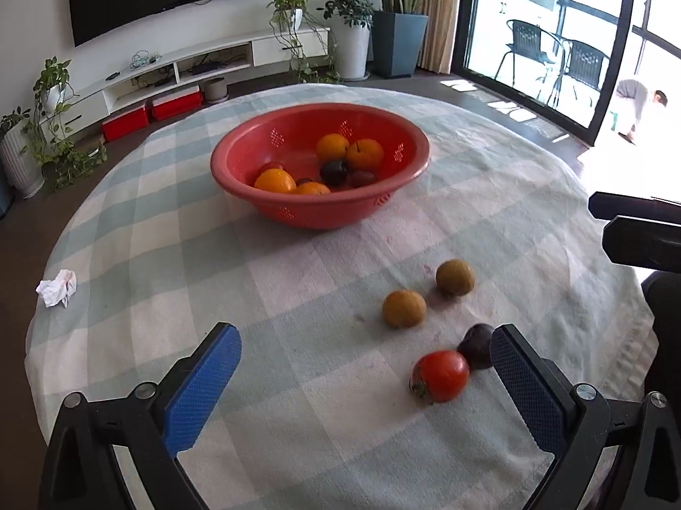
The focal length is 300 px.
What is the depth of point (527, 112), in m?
1.918
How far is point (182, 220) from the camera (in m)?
0.266
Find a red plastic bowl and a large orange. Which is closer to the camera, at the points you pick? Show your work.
Red plastic bowl: at (285, 137), depth: about 32.9 cm
Large orange: at (277, 181), depth: about 25.2 cm
Depths: 25.2 < 32.9
Answer: large orange
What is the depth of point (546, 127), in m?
1.765
